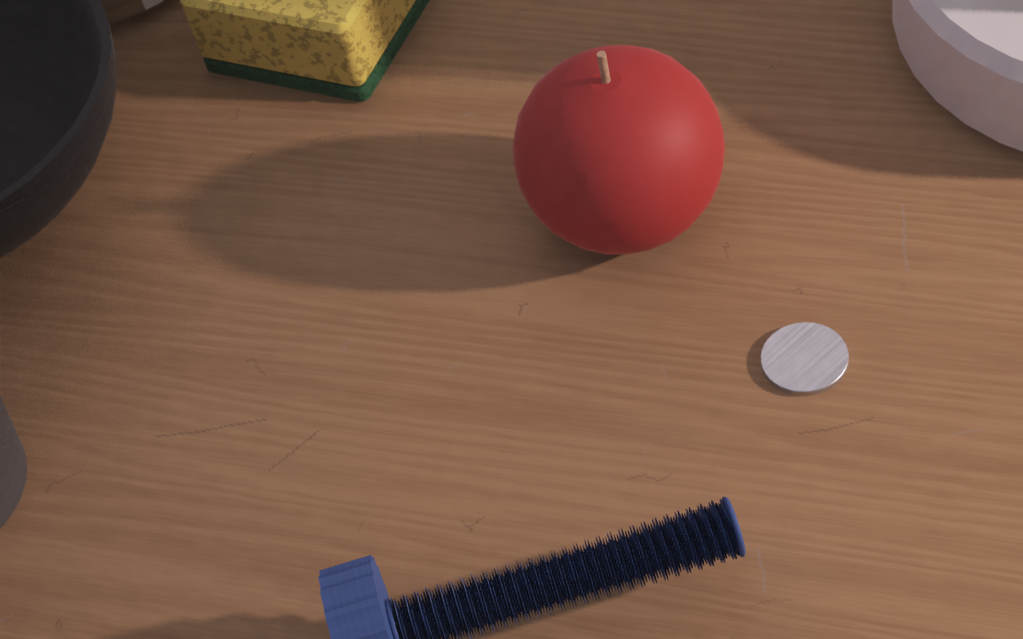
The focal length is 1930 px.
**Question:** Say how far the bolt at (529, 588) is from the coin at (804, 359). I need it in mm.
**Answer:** 108 millimeters.

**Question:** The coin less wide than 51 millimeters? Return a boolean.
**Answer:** True

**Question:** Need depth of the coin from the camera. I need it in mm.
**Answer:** 522 millimeters.

